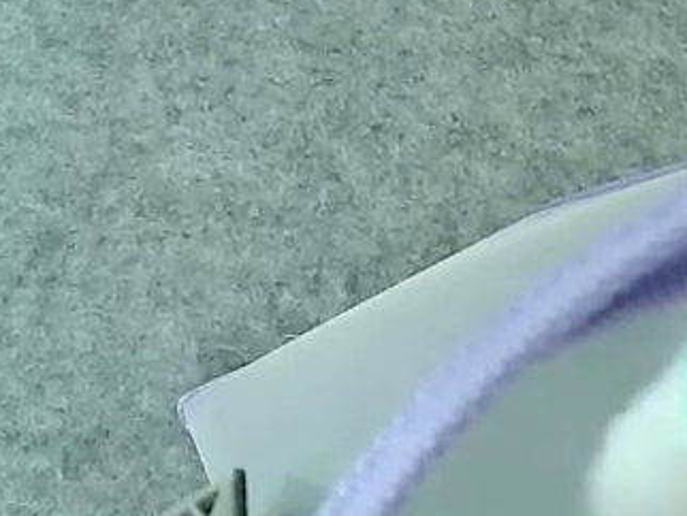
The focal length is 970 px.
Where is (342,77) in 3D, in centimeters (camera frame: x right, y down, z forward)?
(0.0, -5.3, 29.0)

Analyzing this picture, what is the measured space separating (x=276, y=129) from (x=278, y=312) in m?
0.05

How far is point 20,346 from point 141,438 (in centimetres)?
3.9

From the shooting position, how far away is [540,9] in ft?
1.02

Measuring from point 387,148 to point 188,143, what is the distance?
0.06 m

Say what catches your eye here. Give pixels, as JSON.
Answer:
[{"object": "purple pouch", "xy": [504, 367]}]

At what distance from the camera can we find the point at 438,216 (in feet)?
0.93

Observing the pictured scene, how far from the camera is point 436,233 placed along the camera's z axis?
282 millimetres

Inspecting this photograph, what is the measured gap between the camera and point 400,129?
0.29m

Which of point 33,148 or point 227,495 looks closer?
point 227,495

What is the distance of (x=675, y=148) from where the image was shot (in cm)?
30.9

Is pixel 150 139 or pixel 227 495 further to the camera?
pixel 150 139

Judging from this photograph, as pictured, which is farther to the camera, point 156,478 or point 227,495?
point 156,478

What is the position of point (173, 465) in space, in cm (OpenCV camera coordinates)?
(-4.4, 5.3, 24.5)

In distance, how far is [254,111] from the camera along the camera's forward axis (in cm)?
28.0

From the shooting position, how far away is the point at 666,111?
31.3 centimetres

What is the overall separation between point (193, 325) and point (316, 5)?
0.10 metres

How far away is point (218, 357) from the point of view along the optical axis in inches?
10.09
